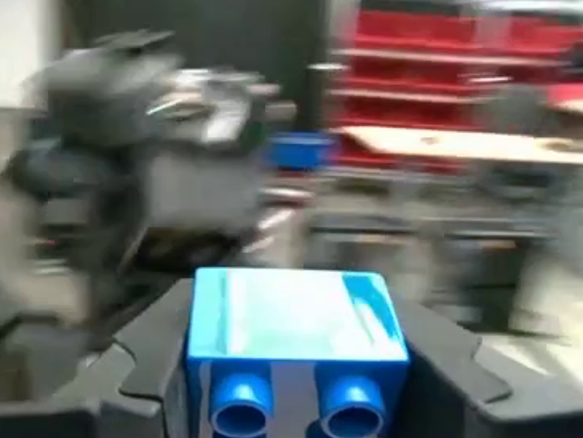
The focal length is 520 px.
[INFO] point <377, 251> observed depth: 2.509 metres
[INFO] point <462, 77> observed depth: 4.245 metres
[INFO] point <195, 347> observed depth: 0.075 metres
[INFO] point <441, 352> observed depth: 0.076 metres
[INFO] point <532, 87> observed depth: 4.098 metres
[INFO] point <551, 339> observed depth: 2.722 metres
